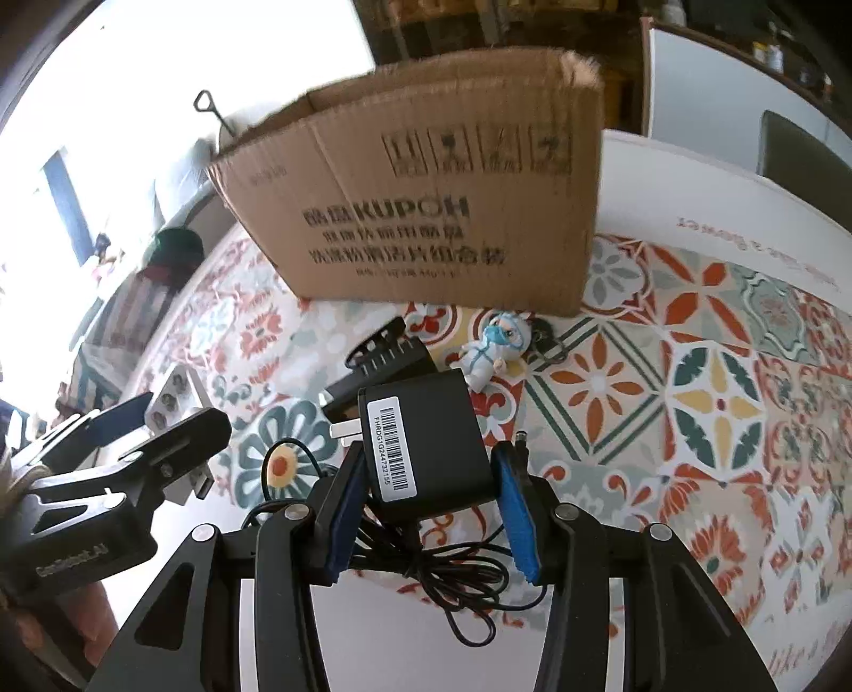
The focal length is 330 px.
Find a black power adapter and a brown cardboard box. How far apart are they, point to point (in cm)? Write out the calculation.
Black power adapter: at (427, 460), depth ≈ 9.9 cm
Brown cardboard box: at (445, 179), depth ≈ 13.4 cm
Gap across the image ≈ 11.6 cm
Depth gap = 13.4 - 9.9 = 3.5 cm
Distance = √(gap across the image² + depth gap²) = √(11.6² + 3.5²) = 12.1 cm
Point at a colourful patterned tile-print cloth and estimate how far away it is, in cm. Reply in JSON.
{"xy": [696, 407], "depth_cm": 15.0}
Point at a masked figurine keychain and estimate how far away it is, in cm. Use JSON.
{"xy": [507, 337], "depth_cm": 17.7}
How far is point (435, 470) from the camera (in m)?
0.10
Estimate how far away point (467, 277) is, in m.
0.20
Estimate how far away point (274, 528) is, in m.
0.07
